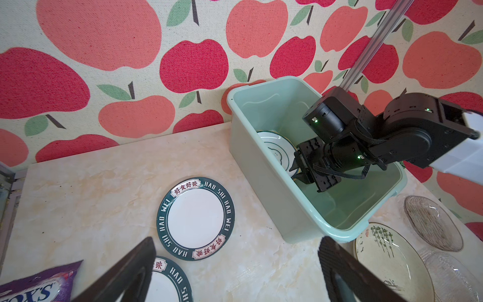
Measured from the purple packet, is the lettered plate at <195, 218> up or down in the camera frame? Answer: up
In the picture, is the lettered plate at <195, 218> further left or further right than the purple packet? Answer: right
Is 20 inches forward too short, in the sense that the gripper's fingertips would stop short of the lettered plate at <195, 218>? (yes/no) Answer: no
